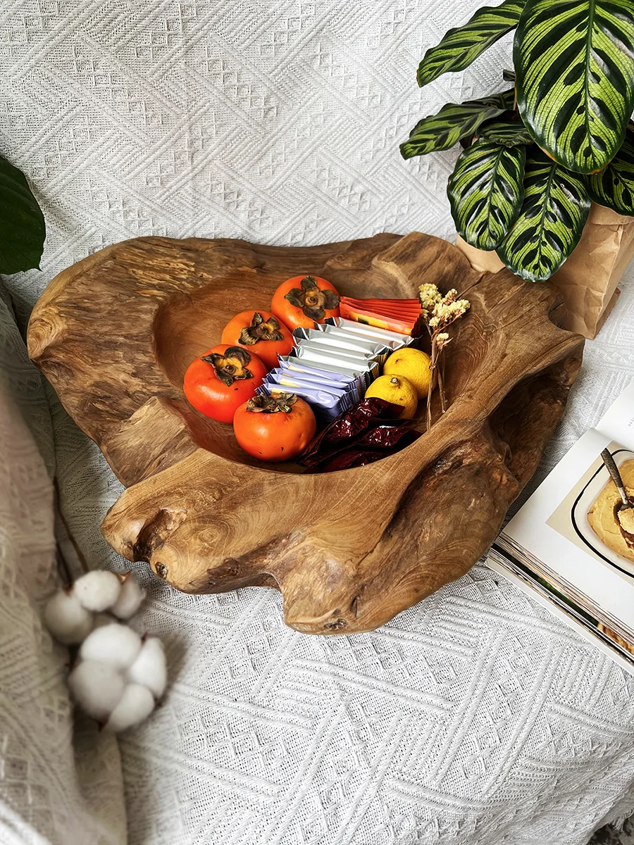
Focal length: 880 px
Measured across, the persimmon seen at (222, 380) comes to 2.7 inches.
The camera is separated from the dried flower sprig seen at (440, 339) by 29.9 inches.
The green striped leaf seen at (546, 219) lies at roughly 29.0 inches from the camera.
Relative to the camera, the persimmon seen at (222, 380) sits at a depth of 28.8 inches.
